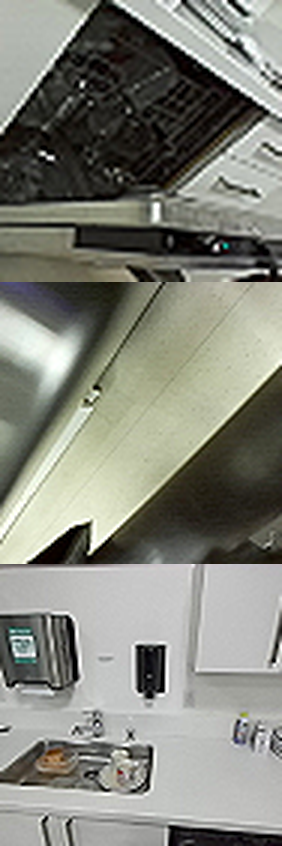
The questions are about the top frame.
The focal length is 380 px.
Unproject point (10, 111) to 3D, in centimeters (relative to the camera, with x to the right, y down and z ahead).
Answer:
(-20.6, -4.7, 58.3)

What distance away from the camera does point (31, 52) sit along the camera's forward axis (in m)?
0.513

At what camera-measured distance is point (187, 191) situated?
1.069m

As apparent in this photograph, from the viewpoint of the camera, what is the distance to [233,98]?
990 mm

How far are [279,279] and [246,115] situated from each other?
1.664 feet

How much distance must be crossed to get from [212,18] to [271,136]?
0.408m

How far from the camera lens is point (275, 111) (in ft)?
2.907

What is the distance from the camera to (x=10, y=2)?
1.456 feet

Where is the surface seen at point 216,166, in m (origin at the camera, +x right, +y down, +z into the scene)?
(0.189, 0.065, 1.018)

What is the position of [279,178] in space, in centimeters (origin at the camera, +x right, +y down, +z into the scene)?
(42.7, 11.9, 127.5)

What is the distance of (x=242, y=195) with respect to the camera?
1249 mm

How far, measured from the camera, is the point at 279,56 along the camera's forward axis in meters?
1.517

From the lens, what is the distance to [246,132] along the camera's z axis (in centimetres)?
102.0

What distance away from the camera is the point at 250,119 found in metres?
0.997

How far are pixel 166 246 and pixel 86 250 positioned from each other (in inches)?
5.70
